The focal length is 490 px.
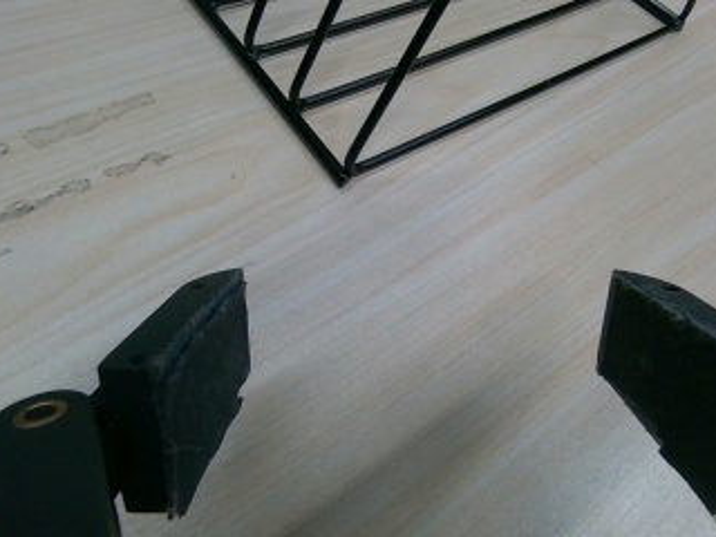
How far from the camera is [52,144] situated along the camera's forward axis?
5.93 inches

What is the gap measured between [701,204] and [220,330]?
17.4 cm

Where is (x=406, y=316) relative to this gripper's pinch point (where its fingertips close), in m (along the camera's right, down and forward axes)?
(-0.002, 0.007, 0.023)

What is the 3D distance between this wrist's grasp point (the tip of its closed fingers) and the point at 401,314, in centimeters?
2.4

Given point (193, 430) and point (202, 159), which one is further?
point (202, 159)

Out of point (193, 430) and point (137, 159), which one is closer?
point (193, 430)

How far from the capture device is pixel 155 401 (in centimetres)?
6.3

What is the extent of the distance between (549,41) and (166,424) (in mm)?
215

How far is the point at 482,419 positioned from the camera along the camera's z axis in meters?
0.123

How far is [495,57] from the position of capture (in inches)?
7.74

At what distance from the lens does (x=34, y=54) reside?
168 mm

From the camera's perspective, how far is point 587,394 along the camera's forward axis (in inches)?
5.06

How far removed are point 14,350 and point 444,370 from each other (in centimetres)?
10.6

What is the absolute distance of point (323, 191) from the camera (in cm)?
15.3

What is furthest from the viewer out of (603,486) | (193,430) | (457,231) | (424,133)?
(424,133)

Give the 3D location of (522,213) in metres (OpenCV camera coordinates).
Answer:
(0.054, -0.018, 0.157)

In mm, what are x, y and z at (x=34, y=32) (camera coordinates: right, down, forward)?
(-113, -83, 173)

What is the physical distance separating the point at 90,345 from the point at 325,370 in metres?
0.058

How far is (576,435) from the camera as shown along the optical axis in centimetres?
12.3

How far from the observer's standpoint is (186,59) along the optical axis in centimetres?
17.5

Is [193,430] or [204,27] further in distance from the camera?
[204,27]

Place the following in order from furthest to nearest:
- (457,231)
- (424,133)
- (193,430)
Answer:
(424,133) → (457,231) → (193,430)

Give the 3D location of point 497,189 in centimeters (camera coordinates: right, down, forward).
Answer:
(4.7, -2.7, 16.1)

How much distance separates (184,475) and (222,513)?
0.152ft

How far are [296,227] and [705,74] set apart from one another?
0.652 ft

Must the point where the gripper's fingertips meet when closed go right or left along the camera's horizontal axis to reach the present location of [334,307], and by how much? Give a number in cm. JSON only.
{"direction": "left", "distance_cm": 2.2}

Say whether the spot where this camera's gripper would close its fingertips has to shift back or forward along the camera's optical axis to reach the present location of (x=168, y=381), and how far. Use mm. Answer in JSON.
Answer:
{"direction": "back", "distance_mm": 48}
